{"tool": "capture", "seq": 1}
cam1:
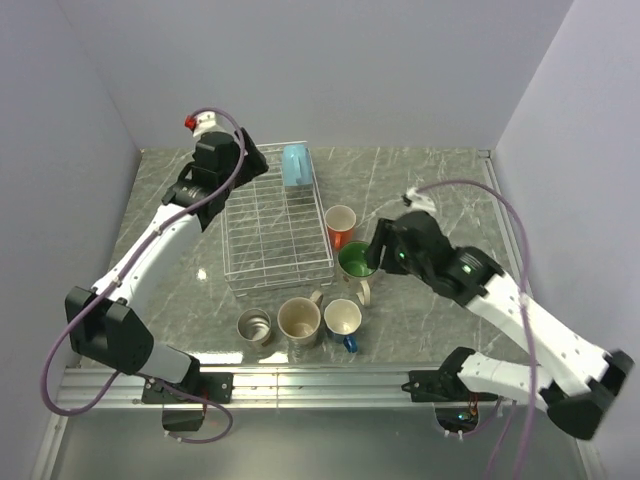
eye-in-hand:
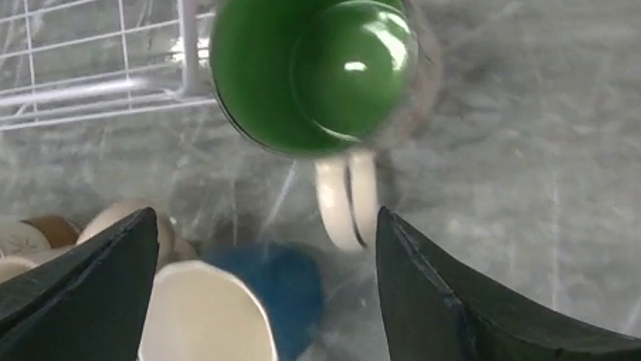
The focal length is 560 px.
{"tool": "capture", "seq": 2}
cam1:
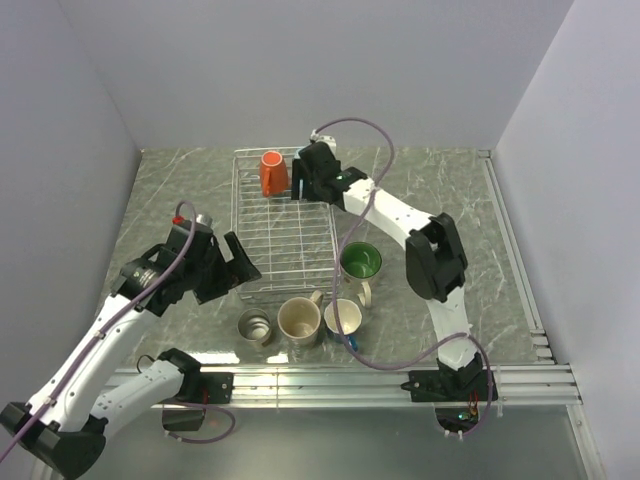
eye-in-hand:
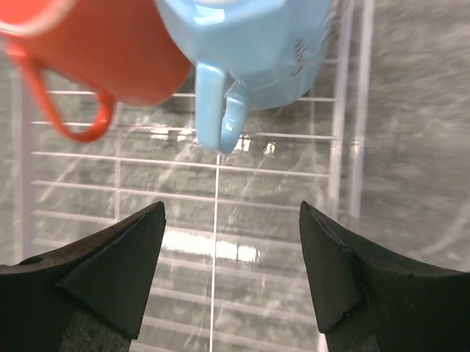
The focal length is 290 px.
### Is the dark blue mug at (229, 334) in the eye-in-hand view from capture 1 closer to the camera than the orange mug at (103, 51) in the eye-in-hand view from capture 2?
No

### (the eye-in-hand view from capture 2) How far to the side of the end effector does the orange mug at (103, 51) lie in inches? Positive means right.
-2.7

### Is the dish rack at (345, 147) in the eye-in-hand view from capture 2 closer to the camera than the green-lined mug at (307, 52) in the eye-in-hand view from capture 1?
Yes

